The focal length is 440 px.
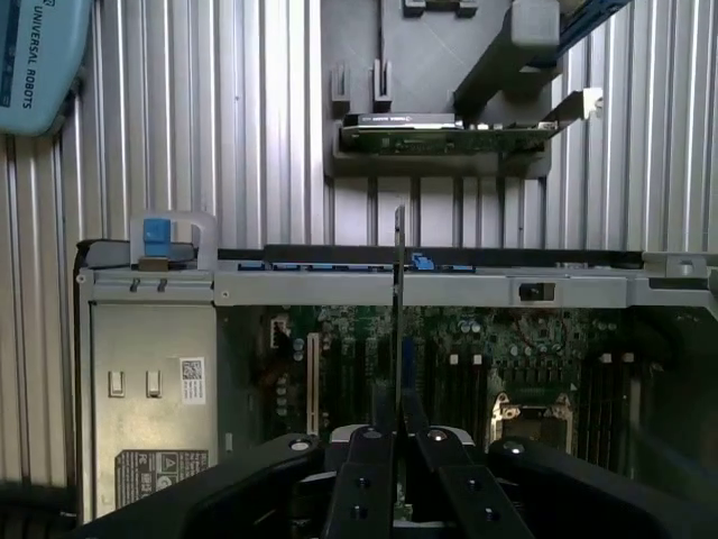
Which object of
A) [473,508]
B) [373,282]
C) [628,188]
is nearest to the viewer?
[473,508]

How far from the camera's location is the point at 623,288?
24.0 cm

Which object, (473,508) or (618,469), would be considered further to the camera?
(618,469)

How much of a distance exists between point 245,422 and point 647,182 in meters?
0.415

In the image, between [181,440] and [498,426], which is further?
[498,426]

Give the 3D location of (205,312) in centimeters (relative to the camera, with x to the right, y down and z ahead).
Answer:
(-8.1, 2.0, 23.5)

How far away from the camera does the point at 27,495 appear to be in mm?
397

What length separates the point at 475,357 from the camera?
376mm

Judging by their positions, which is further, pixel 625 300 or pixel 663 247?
pixel 663 247

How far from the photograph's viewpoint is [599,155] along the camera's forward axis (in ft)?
1.345

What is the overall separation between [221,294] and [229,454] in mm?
106

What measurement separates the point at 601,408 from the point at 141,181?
46.1 centimetres

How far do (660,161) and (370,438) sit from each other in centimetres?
44.1

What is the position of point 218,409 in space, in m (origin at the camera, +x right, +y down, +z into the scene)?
(-0.077, 0.074, 0.242)

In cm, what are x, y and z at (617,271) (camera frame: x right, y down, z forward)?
(17.3, -0.2, 29.2)

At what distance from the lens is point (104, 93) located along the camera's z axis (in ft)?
1.265

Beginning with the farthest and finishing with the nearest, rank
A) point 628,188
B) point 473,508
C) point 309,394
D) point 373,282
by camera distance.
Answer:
1. point 628,188
2. point 309,394
3. point 373,282
4. point 473,508

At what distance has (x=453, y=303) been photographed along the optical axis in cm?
23.7

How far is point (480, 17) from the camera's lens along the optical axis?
39.1 centimetres

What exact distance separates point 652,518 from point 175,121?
16.48 inches

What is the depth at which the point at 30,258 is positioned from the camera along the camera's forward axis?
387mm

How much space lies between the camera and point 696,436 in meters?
0.333

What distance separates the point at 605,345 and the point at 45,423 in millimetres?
511
